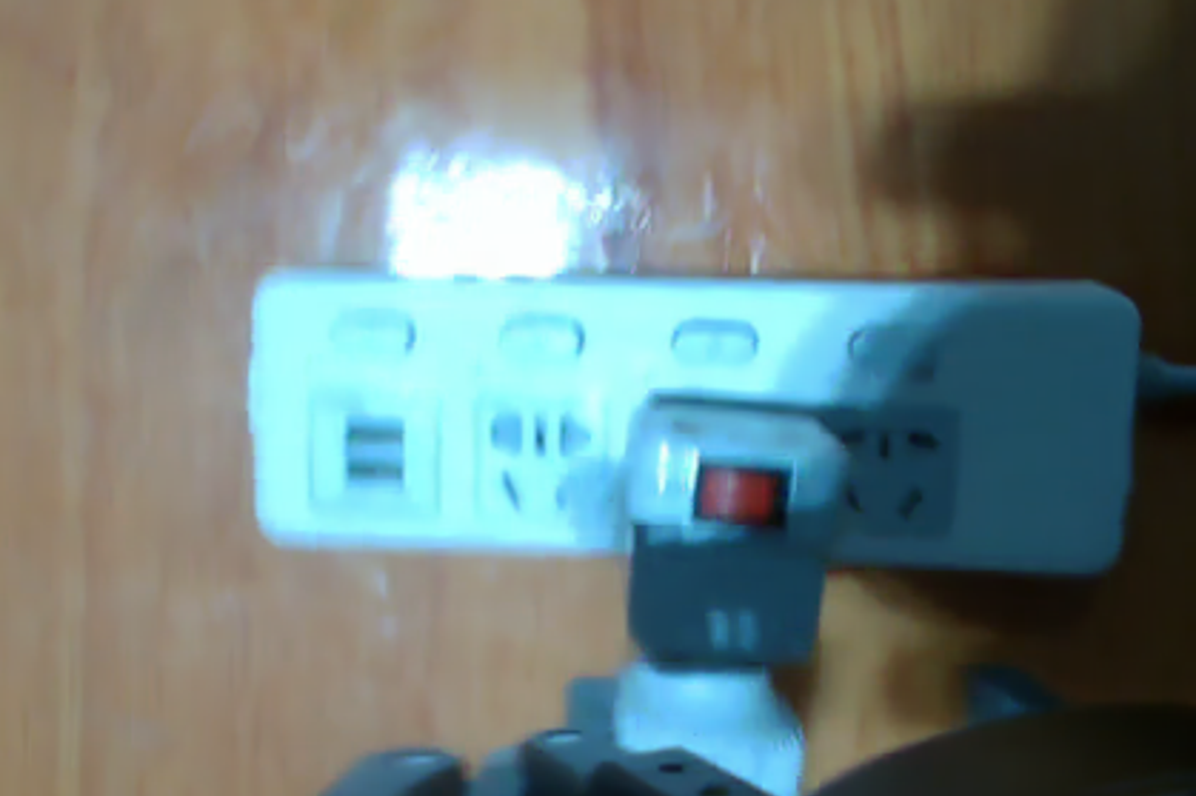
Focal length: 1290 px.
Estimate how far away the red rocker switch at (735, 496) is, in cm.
24.6
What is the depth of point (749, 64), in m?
0.331
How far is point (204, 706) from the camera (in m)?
0.368
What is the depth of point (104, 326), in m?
0.355
